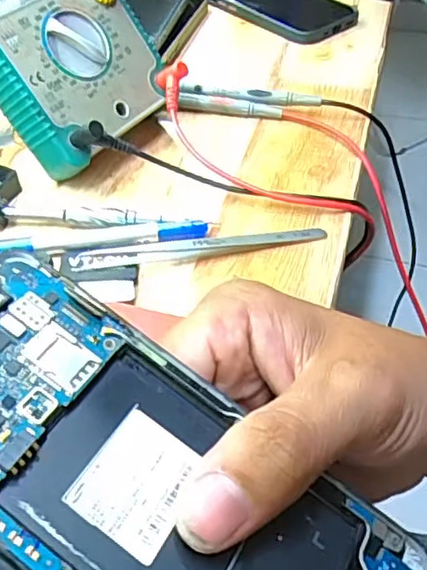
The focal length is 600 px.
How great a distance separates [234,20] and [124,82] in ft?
0.734

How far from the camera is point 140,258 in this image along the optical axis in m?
0.309

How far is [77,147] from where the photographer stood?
0.339m

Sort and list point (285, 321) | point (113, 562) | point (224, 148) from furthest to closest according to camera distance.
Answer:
1. point (224, 148)
2. point (285, 321)
3. point (113, 562)

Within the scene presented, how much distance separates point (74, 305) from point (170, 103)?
229 millimetres

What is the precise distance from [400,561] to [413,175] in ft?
5.169

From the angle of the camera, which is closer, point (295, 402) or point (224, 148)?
point (295, 402)

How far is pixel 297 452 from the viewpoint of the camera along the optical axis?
152mm

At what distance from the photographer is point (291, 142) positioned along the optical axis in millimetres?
394

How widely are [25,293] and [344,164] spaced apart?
0.849ft

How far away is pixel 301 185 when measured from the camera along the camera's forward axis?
362 millimetres

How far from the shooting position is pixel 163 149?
39.3 cm

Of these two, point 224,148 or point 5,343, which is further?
point 224,148

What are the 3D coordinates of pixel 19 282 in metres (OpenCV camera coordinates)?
(-0.056, -0.001, 0.173)

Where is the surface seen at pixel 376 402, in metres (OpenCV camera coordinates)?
(0.044, 0.032, 0.167)

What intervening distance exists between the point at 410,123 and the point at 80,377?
1.812 metres

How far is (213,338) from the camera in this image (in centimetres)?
18.2

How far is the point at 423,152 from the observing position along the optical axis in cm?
165.7

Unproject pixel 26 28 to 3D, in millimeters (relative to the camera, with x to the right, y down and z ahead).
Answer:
(-105, -144, 327)

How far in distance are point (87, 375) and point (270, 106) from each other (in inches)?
11.71

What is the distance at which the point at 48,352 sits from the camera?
0.162m

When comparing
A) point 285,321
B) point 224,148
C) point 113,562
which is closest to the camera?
point 113,562
